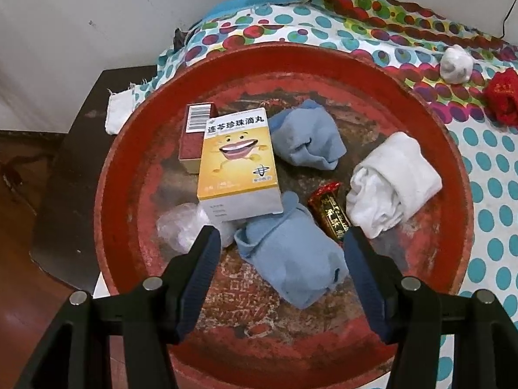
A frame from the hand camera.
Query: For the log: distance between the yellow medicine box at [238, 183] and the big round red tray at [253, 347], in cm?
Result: Somewhere around 13.2cm.
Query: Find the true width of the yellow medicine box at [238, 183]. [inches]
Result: 2.0in
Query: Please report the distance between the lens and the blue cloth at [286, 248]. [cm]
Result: Looks like 17.3cm.
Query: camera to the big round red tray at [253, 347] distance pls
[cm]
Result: Looks like 17.1cm.
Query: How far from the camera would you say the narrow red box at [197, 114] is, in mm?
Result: That's 243mm.
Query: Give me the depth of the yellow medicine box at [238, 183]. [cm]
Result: Approximately 16.2cm.
